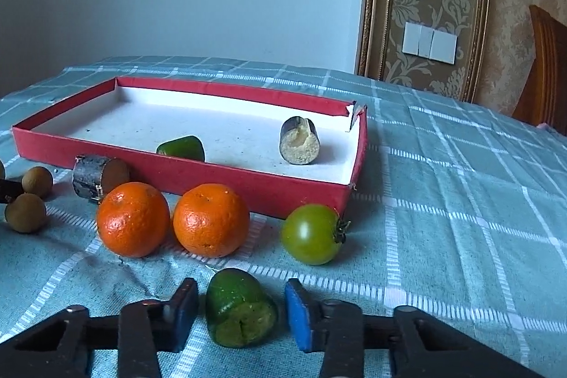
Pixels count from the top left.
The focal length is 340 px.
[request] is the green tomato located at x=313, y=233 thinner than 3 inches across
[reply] yes
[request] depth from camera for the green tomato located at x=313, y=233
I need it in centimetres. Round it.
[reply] about 18 centimetres
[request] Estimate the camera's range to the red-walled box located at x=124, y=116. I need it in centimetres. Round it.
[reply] about 38 centimetres
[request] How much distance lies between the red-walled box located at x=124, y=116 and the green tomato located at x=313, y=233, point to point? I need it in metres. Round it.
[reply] about 0.29 metres
